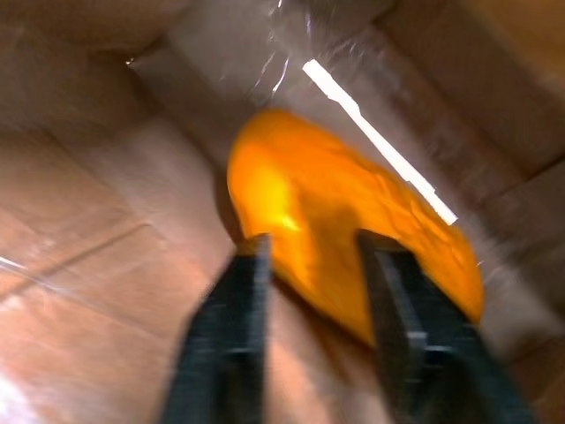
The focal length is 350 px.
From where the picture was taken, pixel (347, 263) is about 0.11 metres away.
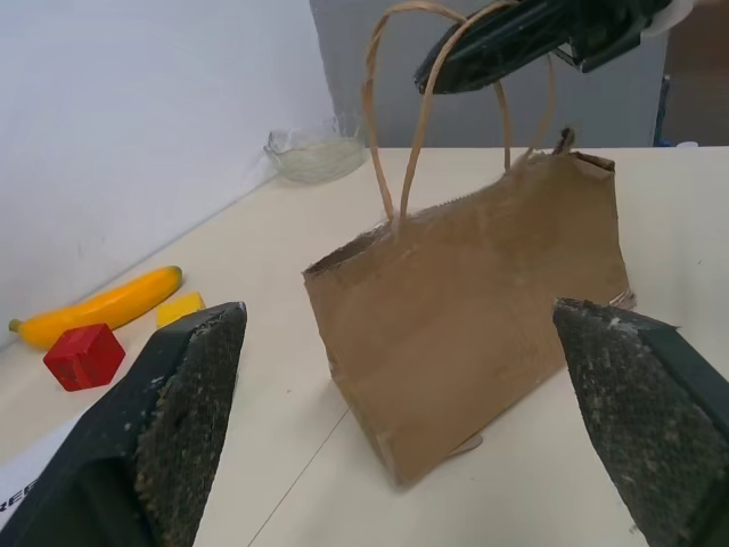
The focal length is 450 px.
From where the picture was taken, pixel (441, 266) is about 0.25 metres away.
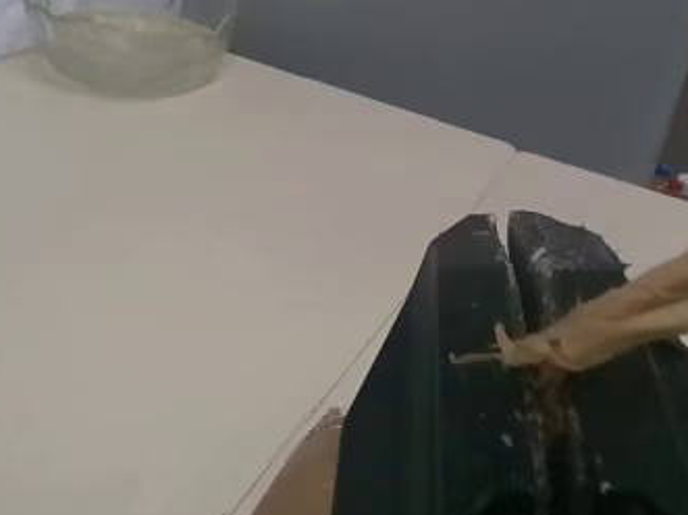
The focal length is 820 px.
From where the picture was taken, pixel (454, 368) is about 0.06 metres away.
